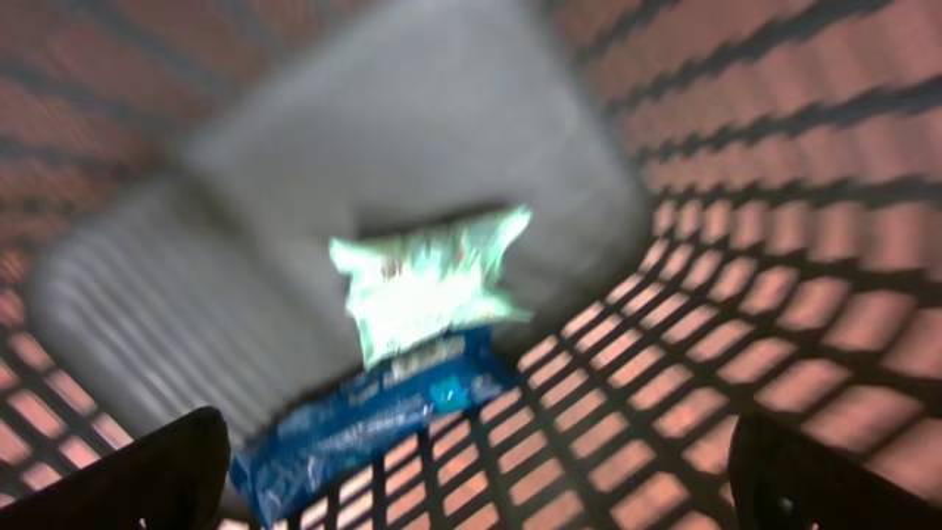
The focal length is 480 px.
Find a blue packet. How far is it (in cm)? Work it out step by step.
Position in the image: (446, 377)
Edge pixels: (240, 493), (490, 349)
Apparent size = √((490 − 240)² + (493 − 349)²) = 289 px
True size ≈ 18.5 cm
Depth = focal length × true size ÷ apparent size = 480 × 18.5 ÷ 289 = 30.7 cm
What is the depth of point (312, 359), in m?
0.319
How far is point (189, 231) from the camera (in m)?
0.299
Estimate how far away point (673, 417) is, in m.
0.203
